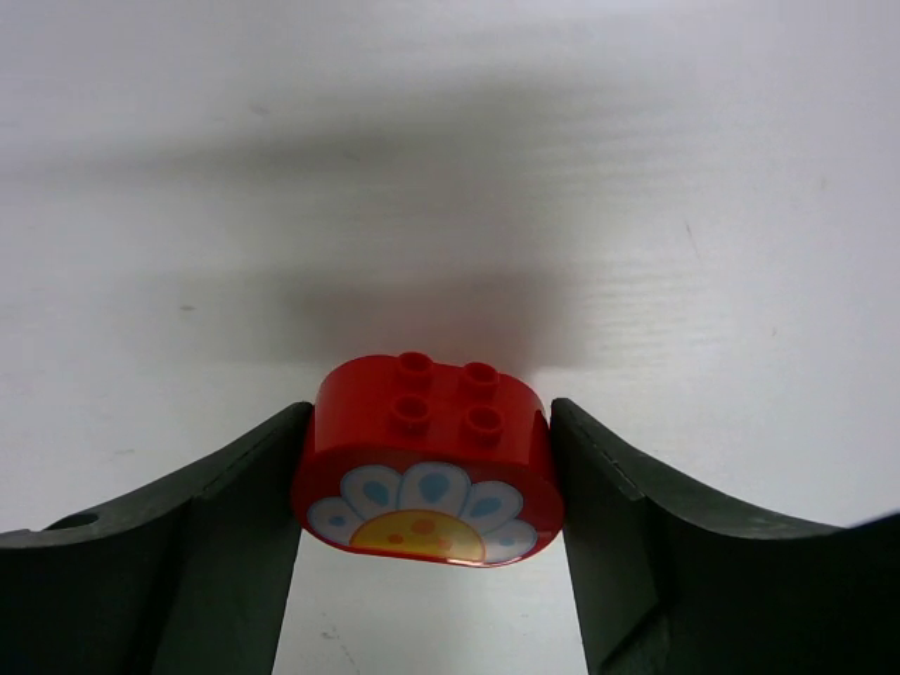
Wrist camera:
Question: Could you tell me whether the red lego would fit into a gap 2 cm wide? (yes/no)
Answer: no

